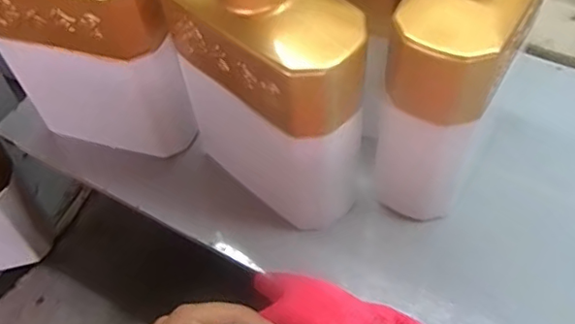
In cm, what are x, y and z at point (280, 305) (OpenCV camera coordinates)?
(-0.4, 7.5, 29.7)

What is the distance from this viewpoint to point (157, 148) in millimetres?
388

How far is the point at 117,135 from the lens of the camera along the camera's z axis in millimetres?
390

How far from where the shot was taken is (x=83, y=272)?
47.9 cm

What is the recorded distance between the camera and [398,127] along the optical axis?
30.3cm

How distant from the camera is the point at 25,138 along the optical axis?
1.370 ft

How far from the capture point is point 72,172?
0.40 meters

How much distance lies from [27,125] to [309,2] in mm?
256

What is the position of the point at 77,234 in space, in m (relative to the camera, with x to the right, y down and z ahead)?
(-0.186, 0.065, 0.506)

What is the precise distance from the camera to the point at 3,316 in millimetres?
456

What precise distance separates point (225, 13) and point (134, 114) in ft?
0.43

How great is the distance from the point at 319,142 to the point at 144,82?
12.0 cm

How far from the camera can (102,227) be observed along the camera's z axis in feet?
1.67

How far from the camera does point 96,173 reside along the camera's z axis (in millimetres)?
396

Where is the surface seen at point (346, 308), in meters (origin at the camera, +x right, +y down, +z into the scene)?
(0.030, 0.074, 0.286)
